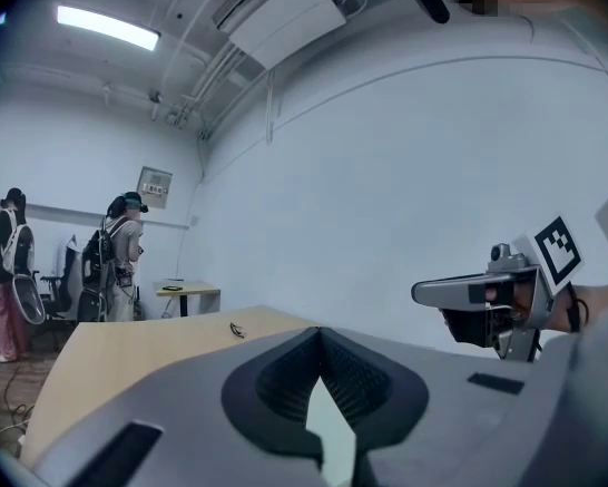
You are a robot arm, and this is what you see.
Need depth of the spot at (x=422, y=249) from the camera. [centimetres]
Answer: It's 57.1cm away.
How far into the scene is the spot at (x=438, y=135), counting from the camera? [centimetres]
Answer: I'd say 54.0cm.
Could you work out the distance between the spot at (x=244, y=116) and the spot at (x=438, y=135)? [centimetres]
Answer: Just about 226.0cm.
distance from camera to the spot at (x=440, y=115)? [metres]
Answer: About 0.526m.
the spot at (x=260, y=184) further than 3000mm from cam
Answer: No
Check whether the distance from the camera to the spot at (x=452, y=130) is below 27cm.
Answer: No
